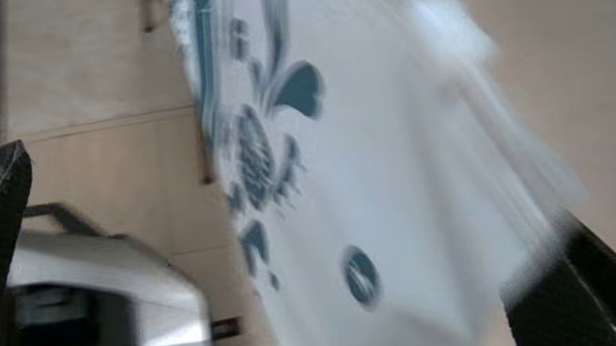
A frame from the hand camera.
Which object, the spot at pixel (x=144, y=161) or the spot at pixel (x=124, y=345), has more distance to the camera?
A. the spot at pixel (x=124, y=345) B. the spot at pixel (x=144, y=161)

B

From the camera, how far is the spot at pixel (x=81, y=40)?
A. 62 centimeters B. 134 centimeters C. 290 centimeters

B

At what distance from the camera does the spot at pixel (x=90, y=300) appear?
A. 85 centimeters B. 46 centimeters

A

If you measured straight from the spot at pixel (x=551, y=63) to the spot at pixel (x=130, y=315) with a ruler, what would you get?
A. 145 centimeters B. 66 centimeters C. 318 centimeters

B

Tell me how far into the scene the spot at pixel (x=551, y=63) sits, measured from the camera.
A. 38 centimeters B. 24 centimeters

A

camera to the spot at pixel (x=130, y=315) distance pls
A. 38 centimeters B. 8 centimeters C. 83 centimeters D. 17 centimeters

C

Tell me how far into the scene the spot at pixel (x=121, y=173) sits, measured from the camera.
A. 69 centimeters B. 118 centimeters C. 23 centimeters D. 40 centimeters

B

